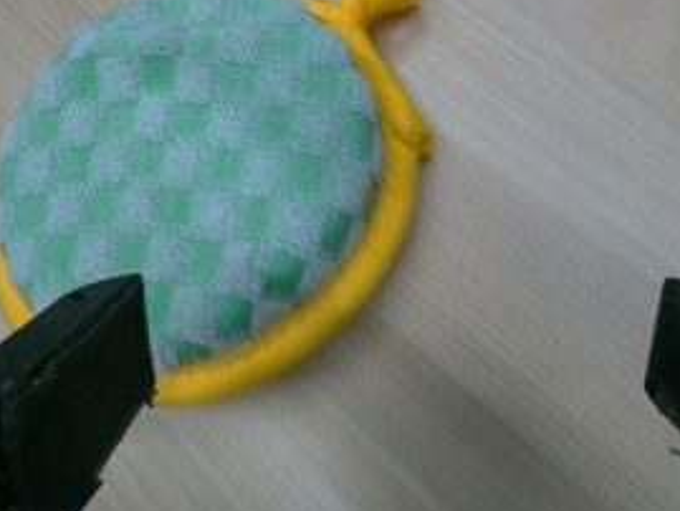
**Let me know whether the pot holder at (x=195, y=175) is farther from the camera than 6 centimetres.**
yes

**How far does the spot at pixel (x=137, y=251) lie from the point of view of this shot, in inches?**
5.2 inches

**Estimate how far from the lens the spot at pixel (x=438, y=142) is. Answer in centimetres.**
15.8 centimetres

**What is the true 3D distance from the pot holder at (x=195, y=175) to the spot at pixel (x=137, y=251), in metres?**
0.023 metres

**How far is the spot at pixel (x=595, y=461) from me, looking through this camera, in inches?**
5.2 inches

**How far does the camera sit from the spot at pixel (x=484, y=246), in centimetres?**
14.9 centimetres

